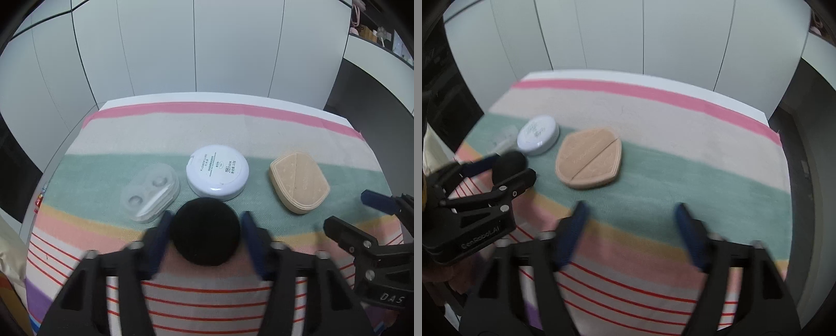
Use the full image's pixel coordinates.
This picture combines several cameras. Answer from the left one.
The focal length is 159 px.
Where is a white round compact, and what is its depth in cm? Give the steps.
Position in the image: (218, 172)
Edges: (186, 166), (248, 177)
Apparent span = sqrt((248 - 186)^2 + (177 - 166)^2) = 63 px
Real span ≈ 5.2 cm
Depth = focal length * real span / apparent span = 159 * 5.2 / 63 = 13.1 cm
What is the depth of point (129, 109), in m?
0.226
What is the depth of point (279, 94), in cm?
83.9
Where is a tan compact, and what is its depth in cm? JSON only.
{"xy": [298, 182], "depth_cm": 12.1}
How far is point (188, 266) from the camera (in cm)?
10.3
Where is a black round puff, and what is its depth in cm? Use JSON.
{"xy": [204, 231], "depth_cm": 10.3}
